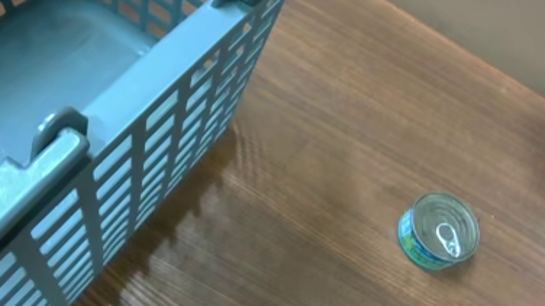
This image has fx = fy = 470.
### will need to grip the can, how wide is it
approx. 8.2cm

### Could you estimate how far the can is from the camera?
approx. 47.0cm

